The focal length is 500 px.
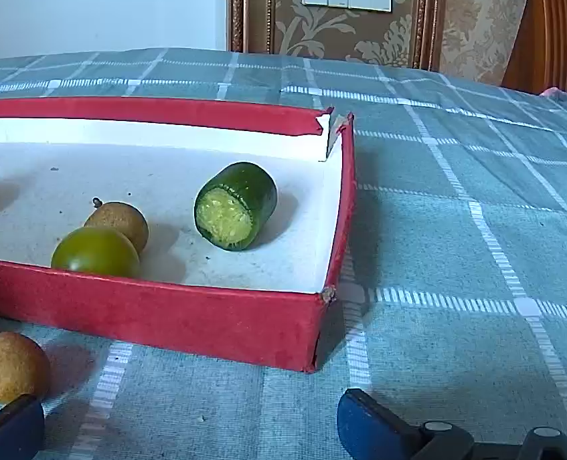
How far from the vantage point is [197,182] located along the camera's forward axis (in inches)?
11.25

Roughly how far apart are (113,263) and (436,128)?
1.097ft

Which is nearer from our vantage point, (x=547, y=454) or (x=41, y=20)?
(x=547, y=454)

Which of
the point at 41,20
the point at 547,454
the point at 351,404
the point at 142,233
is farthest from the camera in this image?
the point at 41,20

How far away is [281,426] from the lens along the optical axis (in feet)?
0.496

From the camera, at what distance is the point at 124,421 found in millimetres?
144

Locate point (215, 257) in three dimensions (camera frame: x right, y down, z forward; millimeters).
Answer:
(-31, 13, 225)

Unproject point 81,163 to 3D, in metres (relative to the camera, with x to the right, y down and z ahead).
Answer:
(-0.127, -0.045, 0.298)

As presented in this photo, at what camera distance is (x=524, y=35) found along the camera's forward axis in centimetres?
93.7

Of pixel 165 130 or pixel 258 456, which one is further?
pixel 165 130

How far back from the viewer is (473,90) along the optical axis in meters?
0.580

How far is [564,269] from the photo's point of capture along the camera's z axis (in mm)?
252

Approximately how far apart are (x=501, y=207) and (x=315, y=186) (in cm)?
12.4

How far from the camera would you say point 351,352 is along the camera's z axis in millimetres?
184

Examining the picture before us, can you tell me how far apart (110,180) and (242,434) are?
0.614 feet

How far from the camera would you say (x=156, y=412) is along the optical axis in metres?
0.150

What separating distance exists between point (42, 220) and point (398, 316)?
0.598 ft

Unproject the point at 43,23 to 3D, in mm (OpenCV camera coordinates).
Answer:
(-414, -390, 779)

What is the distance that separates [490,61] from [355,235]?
96.2 centimetres

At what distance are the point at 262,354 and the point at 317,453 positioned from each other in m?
0.040

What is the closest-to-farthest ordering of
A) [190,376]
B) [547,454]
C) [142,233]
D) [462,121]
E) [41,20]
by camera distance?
[547,454], [190,376], [142,233], [462,121], [41,20]

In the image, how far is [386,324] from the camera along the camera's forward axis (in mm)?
199

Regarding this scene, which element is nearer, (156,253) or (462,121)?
(156,253)
